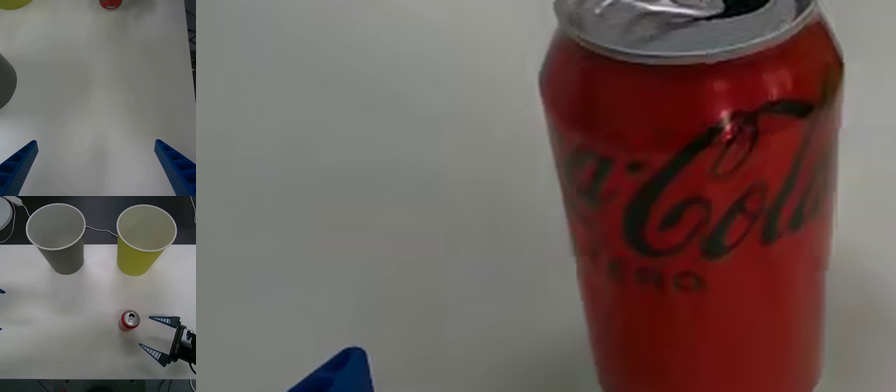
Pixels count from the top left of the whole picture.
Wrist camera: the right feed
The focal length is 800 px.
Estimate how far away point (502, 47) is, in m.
0.405
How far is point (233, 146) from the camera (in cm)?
34.5
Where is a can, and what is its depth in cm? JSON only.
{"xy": [696, 189], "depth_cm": 15.6}
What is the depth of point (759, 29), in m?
0.156
